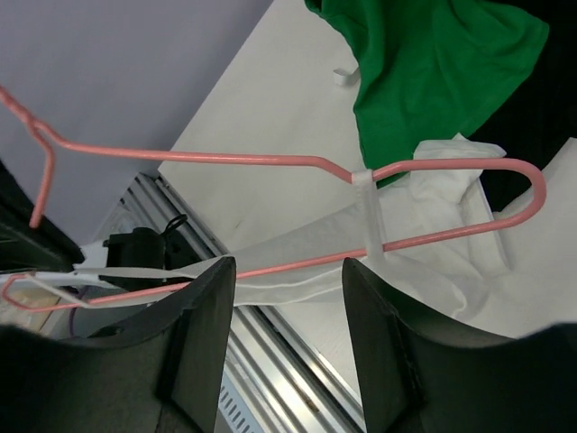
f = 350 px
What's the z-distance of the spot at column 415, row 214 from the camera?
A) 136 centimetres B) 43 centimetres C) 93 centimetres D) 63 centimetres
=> B
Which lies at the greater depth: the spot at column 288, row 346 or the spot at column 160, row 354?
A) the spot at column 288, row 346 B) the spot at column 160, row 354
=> A
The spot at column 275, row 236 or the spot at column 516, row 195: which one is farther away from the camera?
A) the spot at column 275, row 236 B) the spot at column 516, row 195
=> A
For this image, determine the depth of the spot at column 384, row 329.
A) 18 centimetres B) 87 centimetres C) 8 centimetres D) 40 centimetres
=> C
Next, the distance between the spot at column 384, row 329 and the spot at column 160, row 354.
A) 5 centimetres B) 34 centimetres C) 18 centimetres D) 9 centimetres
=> A
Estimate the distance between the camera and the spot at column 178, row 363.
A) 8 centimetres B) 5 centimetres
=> A
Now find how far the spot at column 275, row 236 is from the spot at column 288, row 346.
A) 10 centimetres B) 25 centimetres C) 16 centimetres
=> C
